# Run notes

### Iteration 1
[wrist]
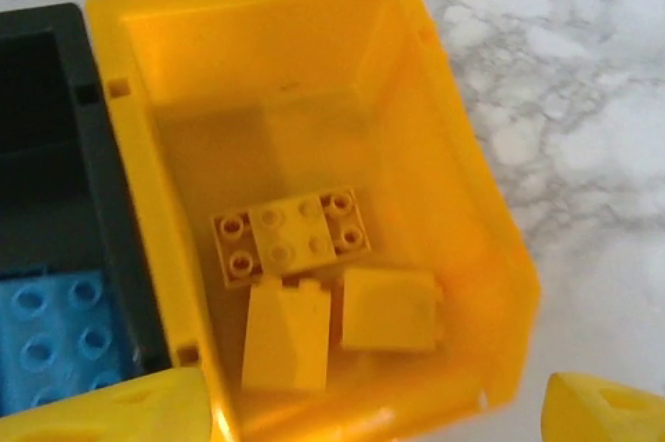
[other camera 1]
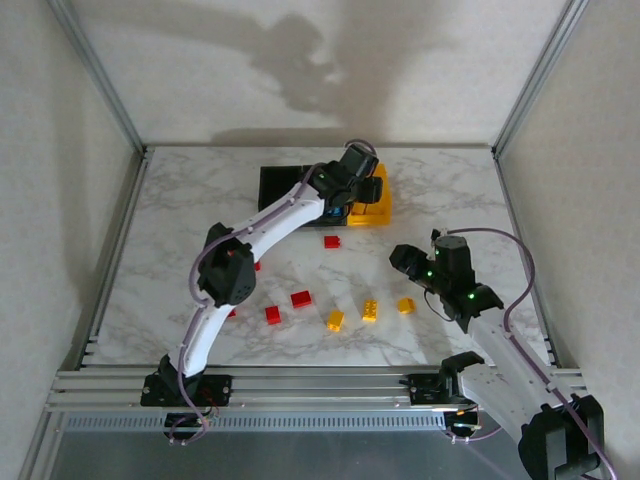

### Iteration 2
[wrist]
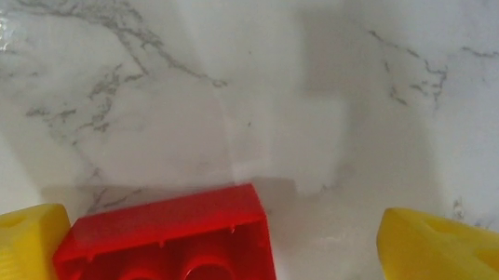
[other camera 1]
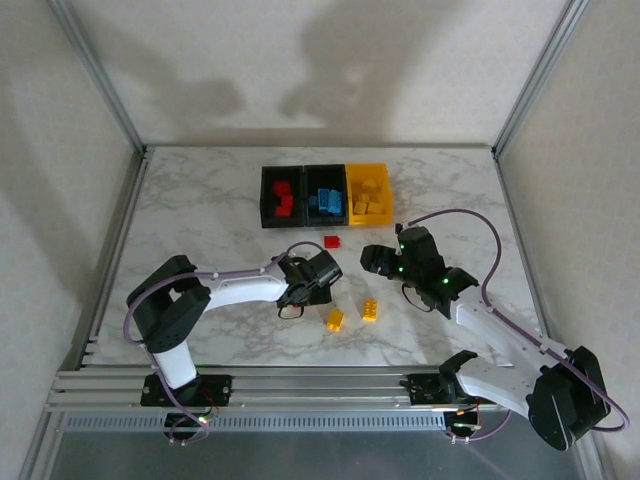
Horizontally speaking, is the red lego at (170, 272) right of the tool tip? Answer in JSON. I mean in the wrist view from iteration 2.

{"value": false}

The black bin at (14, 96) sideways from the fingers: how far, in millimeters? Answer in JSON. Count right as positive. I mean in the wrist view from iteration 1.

{"right_mm": -134}

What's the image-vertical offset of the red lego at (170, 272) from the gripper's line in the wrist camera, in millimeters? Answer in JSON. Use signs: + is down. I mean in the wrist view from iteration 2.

{"down_mm": 2}

